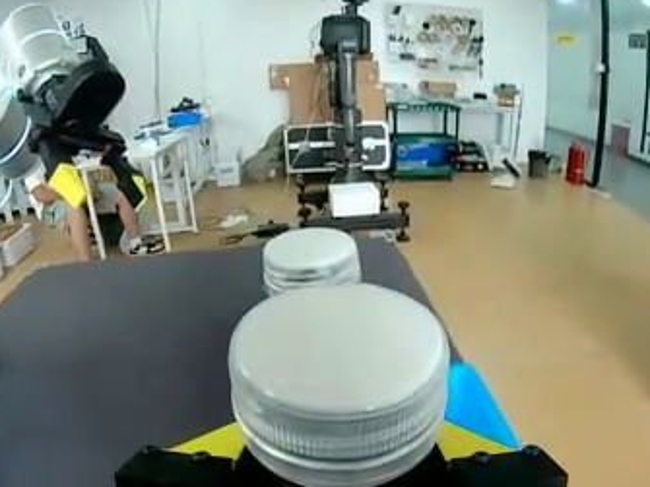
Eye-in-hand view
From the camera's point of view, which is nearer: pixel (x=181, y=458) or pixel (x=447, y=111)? pixel (x=181, y=458)
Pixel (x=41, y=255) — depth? roughly 2.72m
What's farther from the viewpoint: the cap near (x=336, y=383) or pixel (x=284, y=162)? pixel (x=284, y=162)
